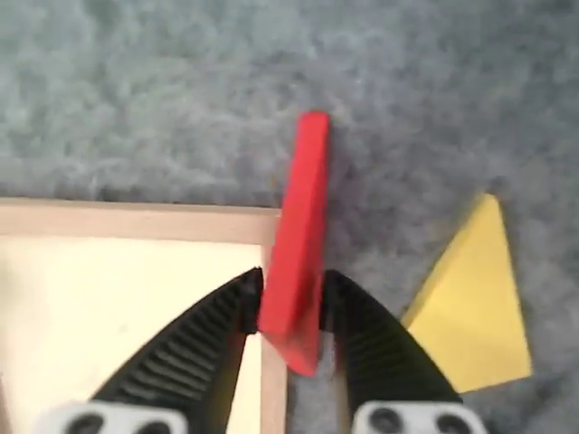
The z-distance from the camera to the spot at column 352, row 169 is 13.3 cm.
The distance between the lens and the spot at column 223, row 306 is 10.4 cm.
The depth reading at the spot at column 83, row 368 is 15.3 cm.
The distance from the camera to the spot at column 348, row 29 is 12.3 cm.
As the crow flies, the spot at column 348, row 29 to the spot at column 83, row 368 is 15.0 cm.
